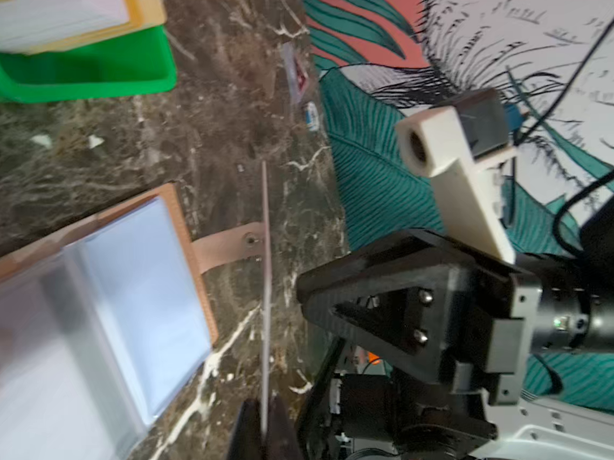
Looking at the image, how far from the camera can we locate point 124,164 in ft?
0.621

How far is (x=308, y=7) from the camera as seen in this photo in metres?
0.643

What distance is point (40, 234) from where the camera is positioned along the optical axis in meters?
0.142

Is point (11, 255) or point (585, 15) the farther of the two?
point (585, 15)

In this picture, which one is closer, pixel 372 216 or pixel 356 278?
pixel 356 278

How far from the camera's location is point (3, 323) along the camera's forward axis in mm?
117

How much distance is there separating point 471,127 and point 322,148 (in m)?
0.364

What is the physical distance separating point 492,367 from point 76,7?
23.3cm

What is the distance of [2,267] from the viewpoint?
123 millimetres

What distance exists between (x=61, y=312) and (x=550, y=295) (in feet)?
0.805

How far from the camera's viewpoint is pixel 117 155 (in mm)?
186

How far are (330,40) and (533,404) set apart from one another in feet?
1.854

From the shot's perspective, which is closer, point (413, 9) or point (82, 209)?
point (82, 209)

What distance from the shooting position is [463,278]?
0.200 meters

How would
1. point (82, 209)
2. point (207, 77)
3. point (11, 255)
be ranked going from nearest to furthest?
point (11, 255)
point (82, 209)
point (207, 77)

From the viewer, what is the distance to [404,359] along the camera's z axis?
0.210m

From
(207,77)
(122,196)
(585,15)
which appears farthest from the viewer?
(585,15)

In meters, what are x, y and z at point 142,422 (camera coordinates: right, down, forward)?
(-0.080, 0.086, 0.170)

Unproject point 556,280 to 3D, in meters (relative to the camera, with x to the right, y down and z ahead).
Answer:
(0.137, 0.026, 0.226)

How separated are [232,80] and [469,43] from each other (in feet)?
1.448

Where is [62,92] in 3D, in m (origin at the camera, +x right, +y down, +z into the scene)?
(-0.086, -0.045, 0.115)

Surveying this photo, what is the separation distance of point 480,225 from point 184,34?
233 mm

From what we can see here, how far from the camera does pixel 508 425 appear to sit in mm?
367
